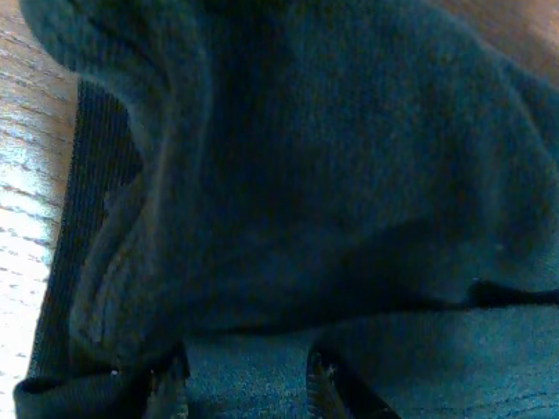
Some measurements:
point (437,256) depth value: 10 centimeters
point (473,2) camera range: 9 centimeters
point (437,256) ↔ point (473,2) distance: 5 centimeters
which nearer point (289,17) or point (486,324): point (289,17)
point (151,267) observed depth: 9 centimeters
point (350,115) depth (from camera): 9 centimeters
